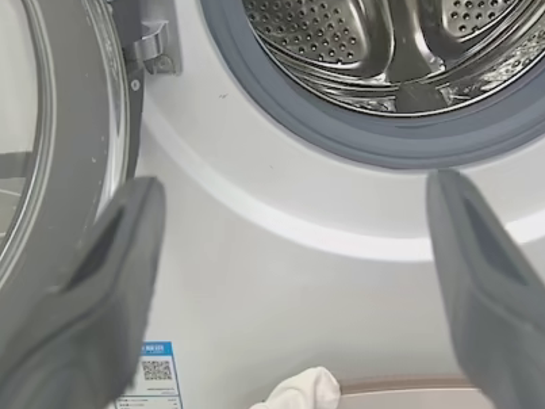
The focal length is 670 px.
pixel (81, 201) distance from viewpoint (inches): 15.5
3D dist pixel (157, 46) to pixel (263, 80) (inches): 3.4
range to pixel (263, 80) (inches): 20.3
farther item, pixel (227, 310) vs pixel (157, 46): pixel (227, 310)
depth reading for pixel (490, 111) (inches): 21.0
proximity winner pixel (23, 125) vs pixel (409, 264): pixel (23, 125)
